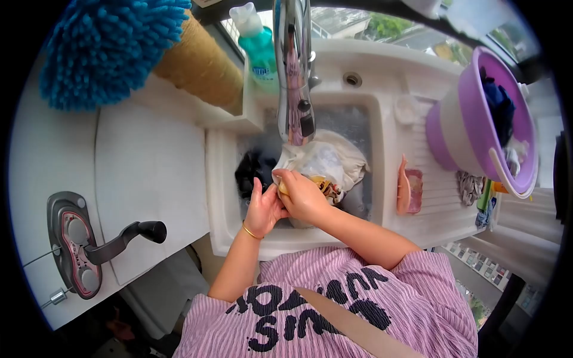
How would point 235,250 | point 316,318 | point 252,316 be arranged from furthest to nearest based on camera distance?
point 235,250 > point 252,316 > point 316,318

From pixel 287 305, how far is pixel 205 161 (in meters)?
0.435

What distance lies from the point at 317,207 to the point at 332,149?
0.203m

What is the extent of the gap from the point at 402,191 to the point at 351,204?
15.7 cm

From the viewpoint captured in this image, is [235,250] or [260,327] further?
[235,250]

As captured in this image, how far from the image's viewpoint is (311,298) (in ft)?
0.737

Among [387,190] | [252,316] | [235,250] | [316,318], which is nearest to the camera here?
[316,318]

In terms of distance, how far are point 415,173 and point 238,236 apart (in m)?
0.495

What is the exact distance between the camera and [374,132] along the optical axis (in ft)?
1.600

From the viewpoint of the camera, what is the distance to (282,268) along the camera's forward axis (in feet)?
1.321

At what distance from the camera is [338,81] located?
0.465m

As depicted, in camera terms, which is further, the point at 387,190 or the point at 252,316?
the point at 387,190

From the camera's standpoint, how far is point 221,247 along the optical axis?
0.518 metres

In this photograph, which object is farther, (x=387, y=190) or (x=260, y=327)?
(x=387, y=190)

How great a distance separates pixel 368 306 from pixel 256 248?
0.282 meters

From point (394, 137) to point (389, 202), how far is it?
0.600 ft

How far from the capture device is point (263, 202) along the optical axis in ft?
1.323

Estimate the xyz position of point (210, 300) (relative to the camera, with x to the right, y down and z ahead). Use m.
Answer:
(-0.167, 0.260, 0.301)

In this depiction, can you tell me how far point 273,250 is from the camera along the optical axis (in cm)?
49.6

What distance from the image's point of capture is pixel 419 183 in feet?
1.419

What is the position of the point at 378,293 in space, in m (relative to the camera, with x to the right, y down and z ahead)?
(0.127, 0.163, 0.201)

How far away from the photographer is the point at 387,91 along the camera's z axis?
0.446 meters

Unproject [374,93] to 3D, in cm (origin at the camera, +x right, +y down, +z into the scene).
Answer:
(24.9, -24.9, 45.2)
